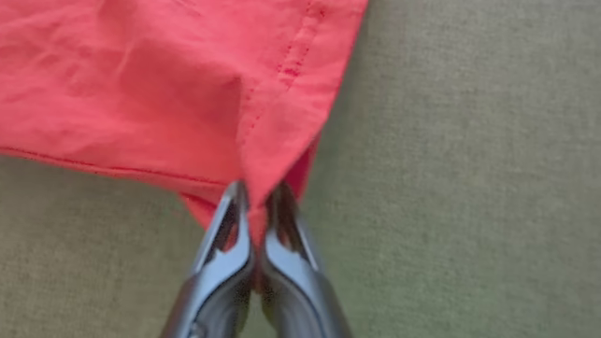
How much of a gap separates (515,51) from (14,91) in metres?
0.204

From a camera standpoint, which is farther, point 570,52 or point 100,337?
point 570,52

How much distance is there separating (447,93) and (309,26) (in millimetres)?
62

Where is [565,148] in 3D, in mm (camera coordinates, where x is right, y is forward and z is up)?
(98, 182, 8)

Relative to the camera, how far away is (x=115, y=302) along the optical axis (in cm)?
15.4

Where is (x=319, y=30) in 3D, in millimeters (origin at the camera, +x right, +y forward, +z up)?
(7, 176, 53)

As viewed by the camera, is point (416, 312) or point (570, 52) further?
point (570, 52)

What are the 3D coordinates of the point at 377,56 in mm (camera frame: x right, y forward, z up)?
(32, 197, 47)

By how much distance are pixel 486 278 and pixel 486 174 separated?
0.125ft

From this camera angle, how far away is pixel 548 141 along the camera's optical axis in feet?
0.600

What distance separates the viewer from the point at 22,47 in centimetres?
17.8

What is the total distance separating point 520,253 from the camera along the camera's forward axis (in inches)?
6.61

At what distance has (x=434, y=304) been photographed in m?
0.162

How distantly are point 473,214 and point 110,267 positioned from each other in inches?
5.13

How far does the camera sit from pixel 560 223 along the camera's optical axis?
171 millimetres

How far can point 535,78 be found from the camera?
19.3cm

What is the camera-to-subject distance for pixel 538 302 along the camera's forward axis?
162 millimetres

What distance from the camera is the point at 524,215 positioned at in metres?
0.173

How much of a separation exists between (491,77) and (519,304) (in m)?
0.088

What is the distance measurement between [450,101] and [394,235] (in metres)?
0.060
